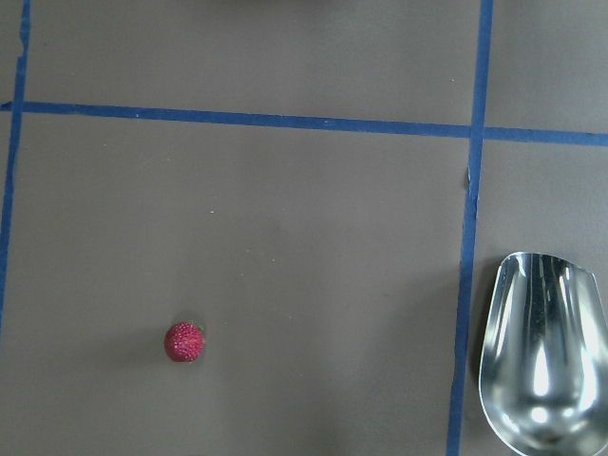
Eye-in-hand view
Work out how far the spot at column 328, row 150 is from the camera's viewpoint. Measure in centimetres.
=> 36.7 cm from the camera.
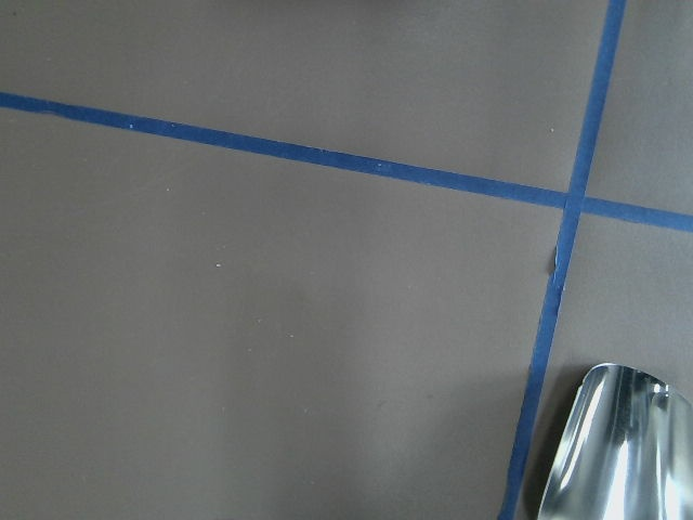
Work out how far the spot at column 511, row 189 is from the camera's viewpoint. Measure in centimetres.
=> 31.2 cm from the camera.
